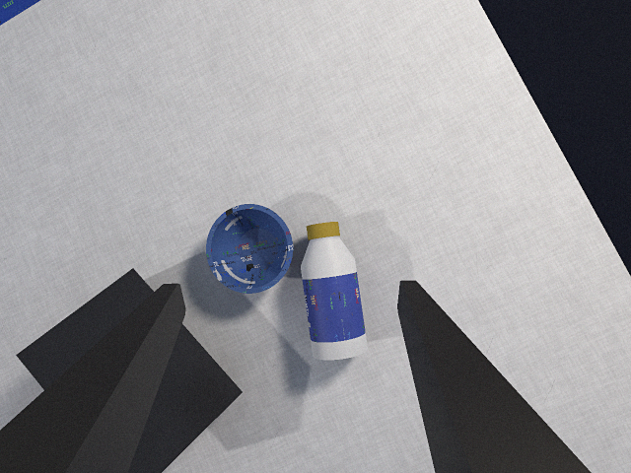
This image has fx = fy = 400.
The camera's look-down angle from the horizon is 82 degrees.
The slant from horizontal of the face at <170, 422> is 26 degrees.
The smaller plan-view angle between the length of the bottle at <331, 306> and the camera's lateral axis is 82 degrees.
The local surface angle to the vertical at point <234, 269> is 33 degrees.
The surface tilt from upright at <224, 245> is 31 degrees.
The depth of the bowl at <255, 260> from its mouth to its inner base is 3.0 cm.
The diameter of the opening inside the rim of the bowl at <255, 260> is 7.3 cm.
